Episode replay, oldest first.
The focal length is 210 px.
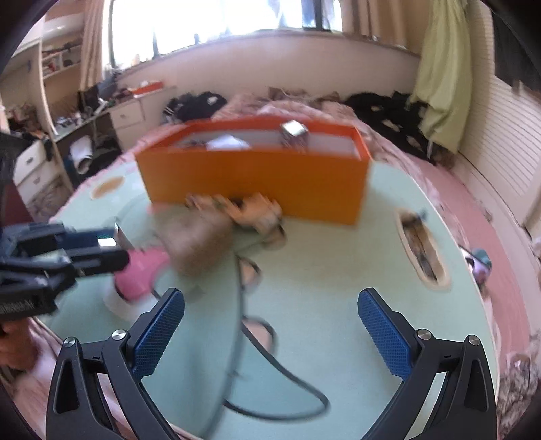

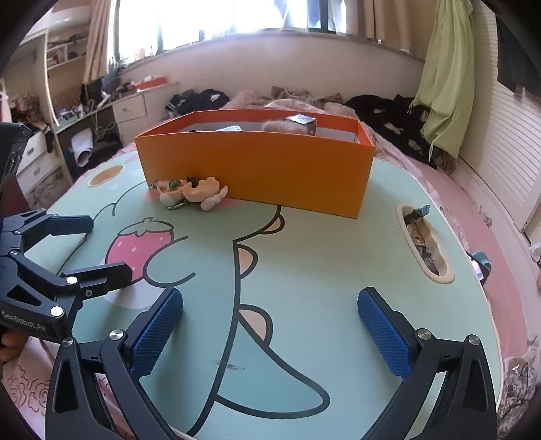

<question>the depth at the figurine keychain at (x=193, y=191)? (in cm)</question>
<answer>Its depth is about 18.0 cm.</answer>
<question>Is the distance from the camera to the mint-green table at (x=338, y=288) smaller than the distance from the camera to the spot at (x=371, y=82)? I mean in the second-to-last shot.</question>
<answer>yes</answer>
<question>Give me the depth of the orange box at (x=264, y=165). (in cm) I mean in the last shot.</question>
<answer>Maybe 17.2 cm.</answer>
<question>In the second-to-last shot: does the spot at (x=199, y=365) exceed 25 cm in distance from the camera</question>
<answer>no</answer>
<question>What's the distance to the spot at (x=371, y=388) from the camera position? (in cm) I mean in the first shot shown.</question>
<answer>It's roughly 9.3 cm from the lens.</answer>
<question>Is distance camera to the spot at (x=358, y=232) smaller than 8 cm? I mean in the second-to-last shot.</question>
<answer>no</answer>
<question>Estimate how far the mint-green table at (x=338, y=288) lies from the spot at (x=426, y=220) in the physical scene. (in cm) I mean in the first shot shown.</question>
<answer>~16.7 cm</answer>
